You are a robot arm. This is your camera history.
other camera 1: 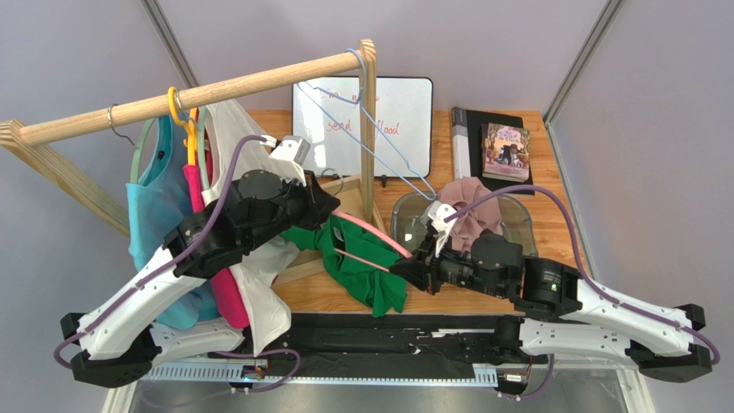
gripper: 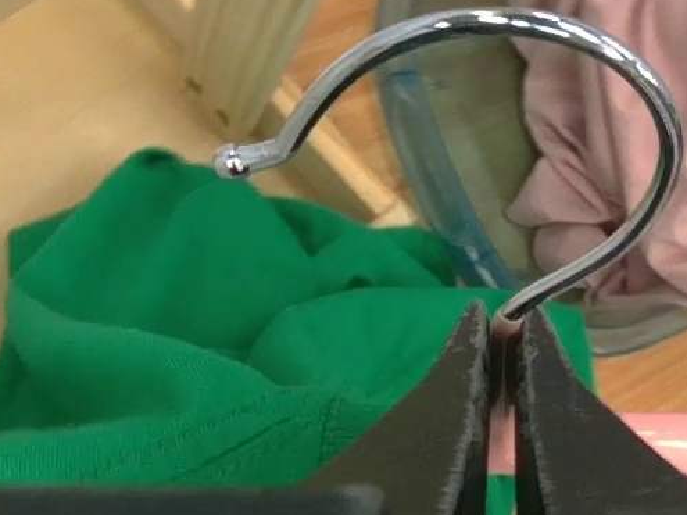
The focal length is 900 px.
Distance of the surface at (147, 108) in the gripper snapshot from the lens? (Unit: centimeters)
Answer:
50.3 cm.
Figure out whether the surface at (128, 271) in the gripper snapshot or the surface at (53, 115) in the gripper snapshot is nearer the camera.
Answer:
The surface at (128, 271) in the gripper snapshot.
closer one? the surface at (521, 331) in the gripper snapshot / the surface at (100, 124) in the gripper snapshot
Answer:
The surface at (521, 331) in the gripper snapshot.
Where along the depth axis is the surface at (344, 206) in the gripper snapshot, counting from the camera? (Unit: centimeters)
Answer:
48.6 cm.
